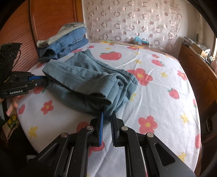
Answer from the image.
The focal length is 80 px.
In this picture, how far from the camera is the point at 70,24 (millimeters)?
315 millimeters
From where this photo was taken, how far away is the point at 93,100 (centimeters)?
12.3 centimeters
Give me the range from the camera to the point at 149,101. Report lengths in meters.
0.143 meters
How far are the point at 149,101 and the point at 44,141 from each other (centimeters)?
20.5 centimeters
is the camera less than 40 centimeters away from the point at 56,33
No
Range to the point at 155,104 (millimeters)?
136 millimeters
